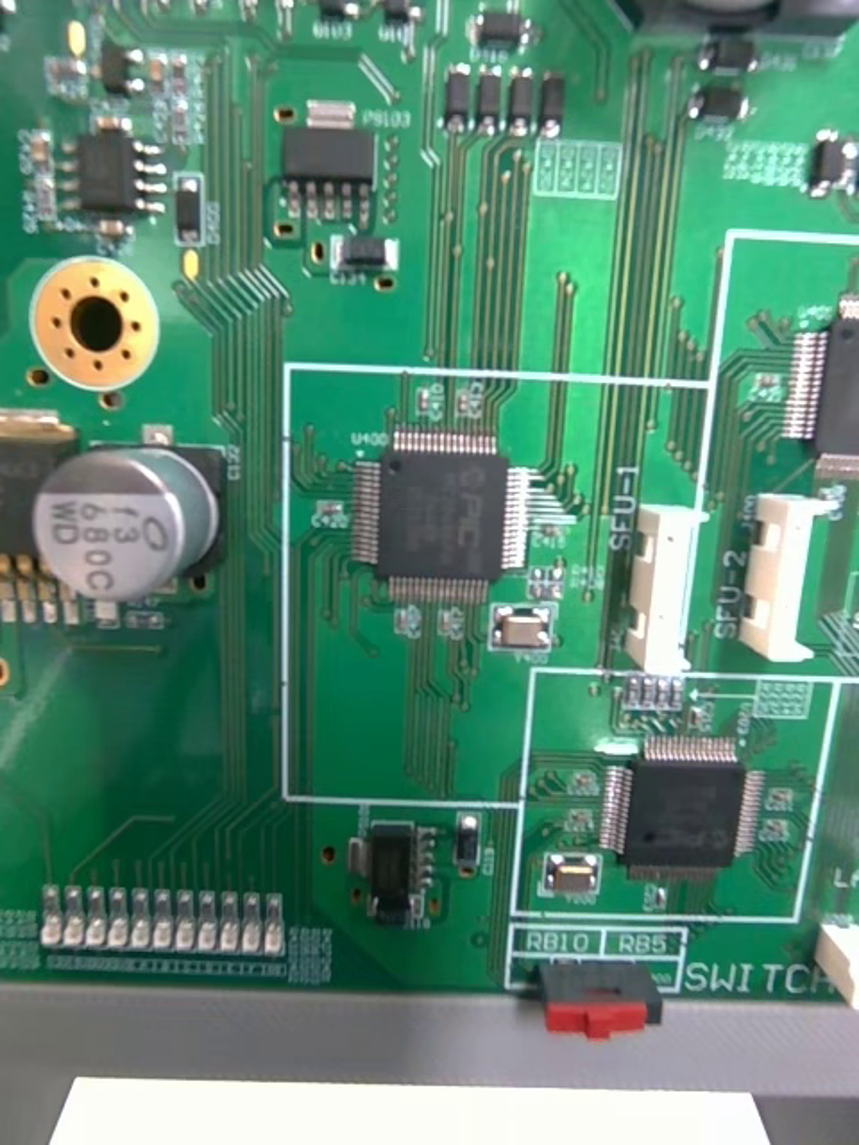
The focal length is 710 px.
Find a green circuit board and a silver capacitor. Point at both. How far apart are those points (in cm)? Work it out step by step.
Green circuit board: at (407, 677), depth ≈ 5.8 cm
Silver capacitor: at (97, 523), depth ≈ 4.5 cm
Gap across the image ≈ 2.3 cm
Depth gap = 5.8 - 4.5 = 1.3 cm
Total distance = sqrt(gap across the image^2 + depth gap^2) = sqrt(2.3^2 + 1.3^2) = 2.6 cm
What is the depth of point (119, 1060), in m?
0.07
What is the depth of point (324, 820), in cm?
6.1
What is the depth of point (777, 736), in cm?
6.0
